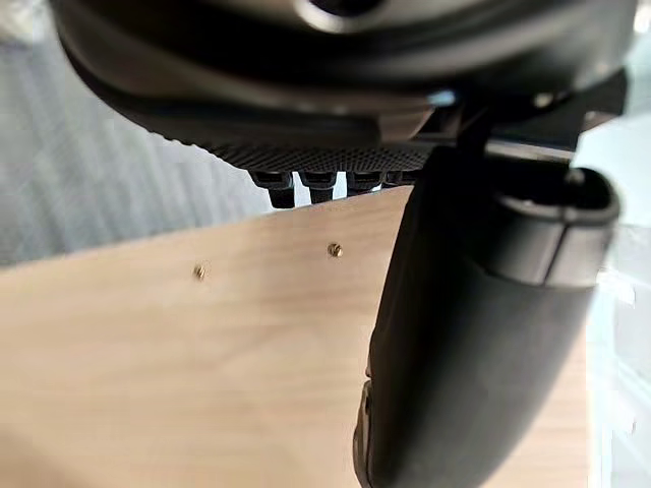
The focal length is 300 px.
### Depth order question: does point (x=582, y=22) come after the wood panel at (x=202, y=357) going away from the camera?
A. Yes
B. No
B

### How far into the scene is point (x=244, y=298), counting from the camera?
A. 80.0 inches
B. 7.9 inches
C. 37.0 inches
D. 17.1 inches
B

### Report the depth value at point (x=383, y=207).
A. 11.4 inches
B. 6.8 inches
B

